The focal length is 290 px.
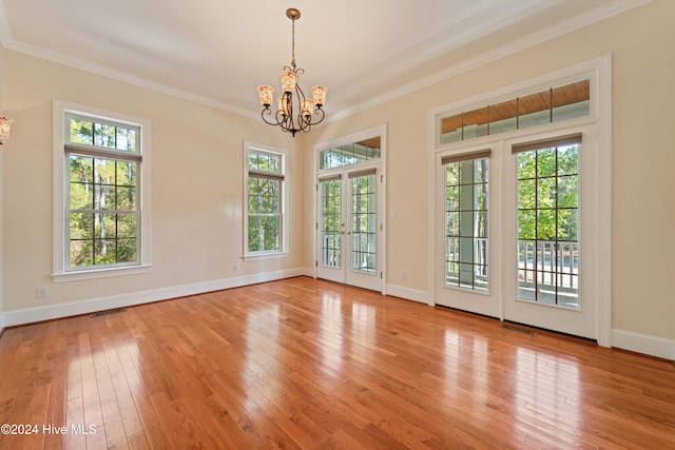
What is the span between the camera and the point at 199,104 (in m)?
4.64

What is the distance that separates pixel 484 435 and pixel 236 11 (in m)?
3.89

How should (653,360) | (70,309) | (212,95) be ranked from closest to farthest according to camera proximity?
(653,360) < (70,309) < (212,95)

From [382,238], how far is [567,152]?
8.37 feet

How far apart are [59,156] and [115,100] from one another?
1.01 metres

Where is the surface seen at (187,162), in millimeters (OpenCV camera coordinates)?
(-2354, -975, 4480)

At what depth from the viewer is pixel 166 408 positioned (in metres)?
1.81

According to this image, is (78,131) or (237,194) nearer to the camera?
(78,131)

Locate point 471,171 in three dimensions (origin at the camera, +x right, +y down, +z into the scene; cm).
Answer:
(171, -69, 364)

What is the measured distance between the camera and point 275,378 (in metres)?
2.15

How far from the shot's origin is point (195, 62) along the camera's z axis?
144 inches

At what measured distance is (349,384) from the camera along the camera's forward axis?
6.84 feet

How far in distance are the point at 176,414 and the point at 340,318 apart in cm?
199

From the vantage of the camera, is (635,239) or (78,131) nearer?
(635,239)

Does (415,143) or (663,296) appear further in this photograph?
(415,143)

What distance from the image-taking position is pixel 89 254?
3.75 meters

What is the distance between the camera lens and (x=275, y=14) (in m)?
2.82

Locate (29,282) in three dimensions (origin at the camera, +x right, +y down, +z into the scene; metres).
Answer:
(-3.55, 0.67, 3.29)

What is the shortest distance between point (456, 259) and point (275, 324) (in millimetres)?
2439

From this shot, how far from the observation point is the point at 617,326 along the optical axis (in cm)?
266

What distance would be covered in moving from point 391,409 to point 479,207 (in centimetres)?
268

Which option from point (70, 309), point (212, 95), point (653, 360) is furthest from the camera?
point (212, 95)

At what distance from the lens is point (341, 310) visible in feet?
12.4
